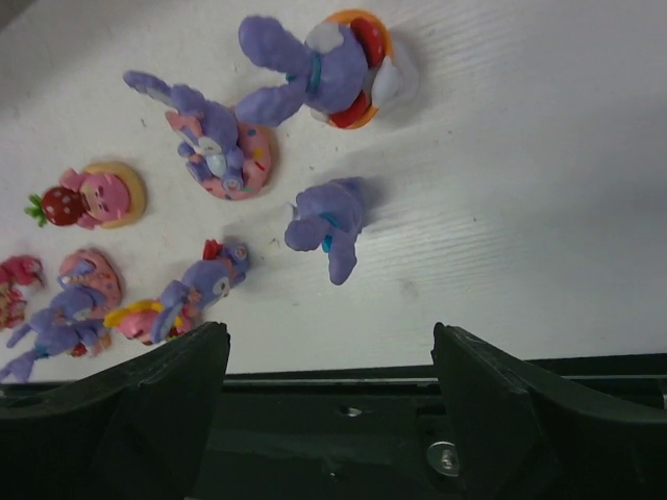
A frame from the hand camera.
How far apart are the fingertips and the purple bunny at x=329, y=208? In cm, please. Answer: 7.0 cm
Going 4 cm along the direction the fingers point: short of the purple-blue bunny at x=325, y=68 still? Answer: Yes
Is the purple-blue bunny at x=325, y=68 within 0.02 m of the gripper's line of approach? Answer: No
